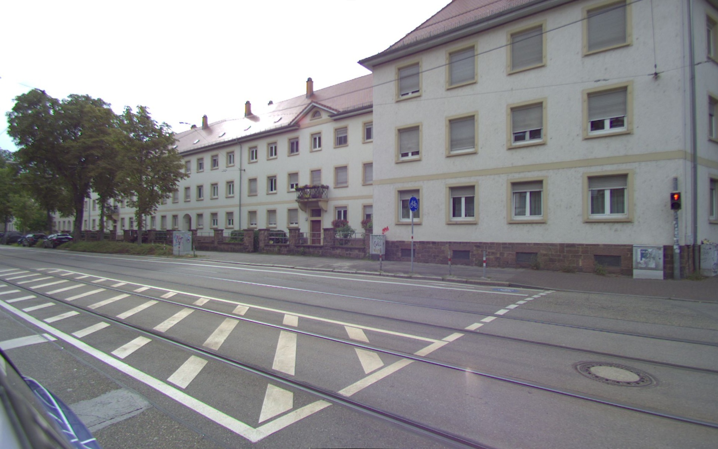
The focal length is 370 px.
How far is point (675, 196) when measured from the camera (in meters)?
11.9

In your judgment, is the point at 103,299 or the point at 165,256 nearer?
the point at 103,299

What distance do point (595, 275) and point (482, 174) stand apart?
562 cm

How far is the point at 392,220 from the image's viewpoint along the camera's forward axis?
18.7 meters

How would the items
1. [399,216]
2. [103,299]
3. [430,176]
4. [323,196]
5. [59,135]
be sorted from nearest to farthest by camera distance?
[103,299]
[430,176]
[399,216]
[323,196]
[59,135]

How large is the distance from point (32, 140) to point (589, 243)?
120 feet

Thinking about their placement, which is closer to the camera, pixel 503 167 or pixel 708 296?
pixel 708 296

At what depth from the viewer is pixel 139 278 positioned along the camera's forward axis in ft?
42.2

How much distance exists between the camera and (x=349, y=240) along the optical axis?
24.6m

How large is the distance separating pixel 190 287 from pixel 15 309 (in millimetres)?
3850

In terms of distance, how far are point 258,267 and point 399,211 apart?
7.49 m

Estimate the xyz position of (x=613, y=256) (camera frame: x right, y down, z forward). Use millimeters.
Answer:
(9130, 1145, 13107)

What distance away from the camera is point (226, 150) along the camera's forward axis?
37734 mm

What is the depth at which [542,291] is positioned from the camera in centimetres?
1142

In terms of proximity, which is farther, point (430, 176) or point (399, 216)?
point (399, 216)

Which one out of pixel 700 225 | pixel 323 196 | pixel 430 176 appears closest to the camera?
pixel 700 225

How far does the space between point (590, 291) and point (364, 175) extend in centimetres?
1820

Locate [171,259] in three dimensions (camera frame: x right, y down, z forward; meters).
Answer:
(-11.12, 2.16, 22.85)

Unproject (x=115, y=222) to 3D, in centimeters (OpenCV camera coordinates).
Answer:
(-3376, -11, 5300)

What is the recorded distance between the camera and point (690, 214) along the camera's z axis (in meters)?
12.2

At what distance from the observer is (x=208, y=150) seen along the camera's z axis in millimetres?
38924

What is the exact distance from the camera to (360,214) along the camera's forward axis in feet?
89.6

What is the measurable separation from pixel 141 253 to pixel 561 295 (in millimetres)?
24997
